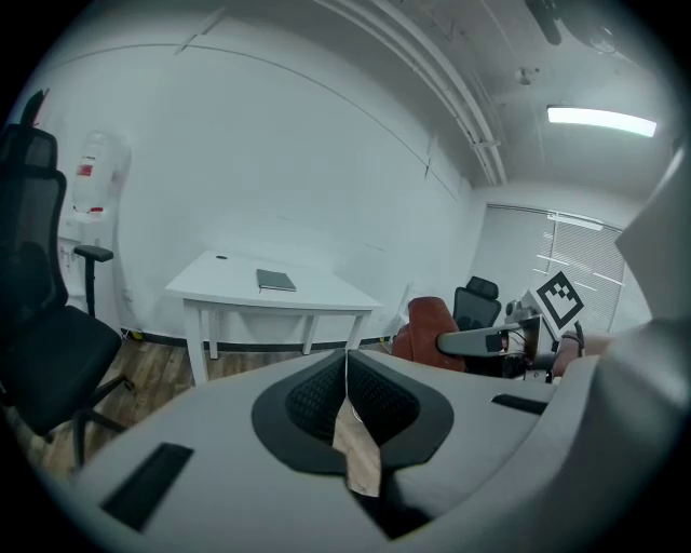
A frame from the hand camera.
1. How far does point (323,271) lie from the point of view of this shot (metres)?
Its depth is about 1.335 m.
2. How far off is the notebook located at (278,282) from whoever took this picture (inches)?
About 28.8 in from the camera.
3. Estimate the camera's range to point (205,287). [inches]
I'd estimate 18.0 in.
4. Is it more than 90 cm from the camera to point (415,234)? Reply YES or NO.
YES
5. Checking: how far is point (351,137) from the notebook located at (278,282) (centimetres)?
About 137.2 cm.
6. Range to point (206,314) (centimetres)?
It's about 95.8 cm away.
